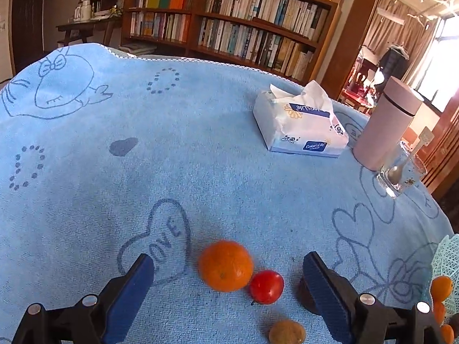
Operator: Tell me the distance between the red tomato at x=266, y=284 and the tissue box at x=290, y=126.
Robot: 7 inches
Operator: i wonder if the orange at x=225, y=263 is wider than 2.3 inches
Reply YES or NO.
Robot: NO
Operator: Which is nearest the camera out of the red tomato and the tissue box?
Robot: the red tomato
Operator: Give the depth of the orange at x=225, y=263 relative to the camera.
Robot: 6 inches
